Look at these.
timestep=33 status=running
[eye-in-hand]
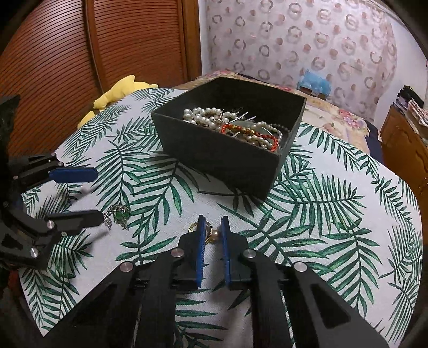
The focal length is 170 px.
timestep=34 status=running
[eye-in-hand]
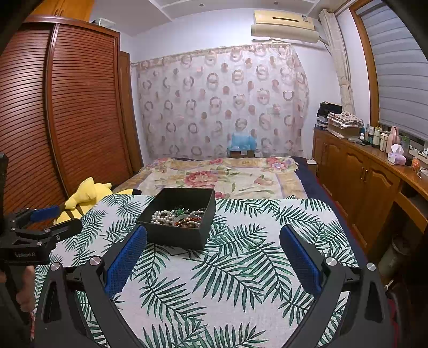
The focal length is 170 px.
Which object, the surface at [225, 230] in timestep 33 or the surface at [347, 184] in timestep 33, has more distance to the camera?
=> surface at [347, 184] in timestep 33
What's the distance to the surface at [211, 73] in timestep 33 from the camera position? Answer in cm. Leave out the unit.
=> 122.0
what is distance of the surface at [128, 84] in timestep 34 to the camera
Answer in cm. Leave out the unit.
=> 186.4
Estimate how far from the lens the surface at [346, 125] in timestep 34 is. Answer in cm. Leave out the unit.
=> 110.1
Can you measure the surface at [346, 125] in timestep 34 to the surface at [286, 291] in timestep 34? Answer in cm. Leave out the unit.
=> 161.8
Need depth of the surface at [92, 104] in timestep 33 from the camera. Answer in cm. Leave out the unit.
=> 49.4
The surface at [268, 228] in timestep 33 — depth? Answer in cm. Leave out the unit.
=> 12.7
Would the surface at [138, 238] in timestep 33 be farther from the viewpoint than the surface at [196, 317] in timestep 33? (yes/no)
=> yes
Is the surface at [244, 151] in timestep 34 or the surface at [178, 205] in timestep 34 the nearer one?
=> surface at [178, 205] in timestep 34
